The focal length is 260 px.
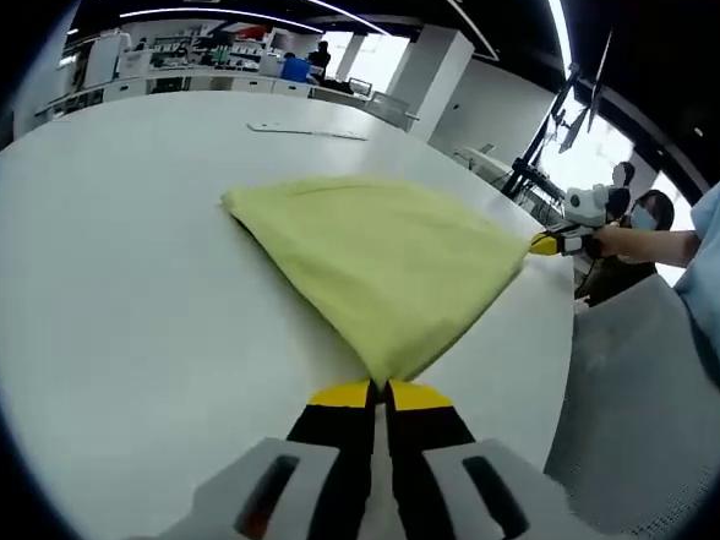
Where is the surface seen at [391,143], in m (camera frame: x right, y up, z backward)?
(0.081, 0.346, -0.646)

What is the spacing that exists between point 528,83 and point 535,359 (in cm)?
543.0

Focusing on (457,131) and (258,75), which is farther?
(457,131)

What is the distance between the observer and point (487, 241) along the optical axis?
1.024ft

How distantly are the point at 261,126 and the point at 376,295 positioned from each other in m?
0.424

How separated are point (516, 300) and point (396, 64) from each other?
5.910m

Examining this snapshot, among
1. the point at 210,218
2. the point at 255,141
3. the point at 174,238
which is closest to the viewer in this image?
the point at 174,238

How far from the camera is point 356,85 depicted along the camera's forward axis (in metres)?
3.736

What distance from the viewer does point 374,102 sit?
2540 mm

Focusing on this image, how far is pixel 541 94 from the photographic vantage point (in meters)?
2.988

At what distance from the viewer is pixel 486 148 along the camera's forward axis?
2793 mm

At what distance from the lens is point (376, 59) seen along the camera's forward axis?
14.429 feet

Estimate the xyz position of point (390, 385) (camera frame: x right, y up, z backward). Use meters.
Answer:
(0.013, -0.053, -0.109)

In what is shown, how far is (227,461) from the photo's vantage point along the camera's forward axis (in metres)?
0.076

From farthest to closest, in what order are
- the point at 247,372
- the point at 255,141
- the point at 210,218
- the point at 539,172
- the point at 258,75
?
the point at 258,75, the point at 539,172, the point at 255,141, the point at 210,218, the point at 247,372

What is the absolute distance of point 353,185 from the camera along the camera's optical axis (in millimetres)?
302

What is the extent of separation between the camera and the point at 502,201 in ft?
2.157

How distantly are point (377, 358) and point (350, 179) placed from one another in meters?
0.248

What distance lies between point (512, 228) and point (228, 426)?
56.7 cm

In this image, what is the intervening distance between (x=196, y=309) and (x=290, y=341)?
5.9 cm

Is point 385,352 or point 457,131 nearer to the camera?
point 385,352

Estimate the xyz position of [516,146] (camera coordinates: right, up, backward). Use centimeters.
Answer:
(280.3, 227.8, -367.9)

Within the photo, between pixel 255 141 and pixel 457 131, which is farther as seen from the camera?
pixel 457 131
